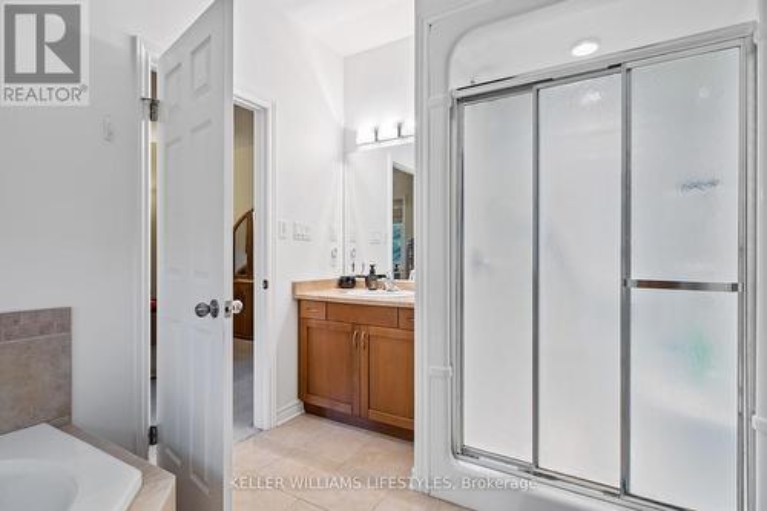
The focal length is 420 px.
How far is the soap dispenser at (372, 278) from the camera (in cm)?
313.7
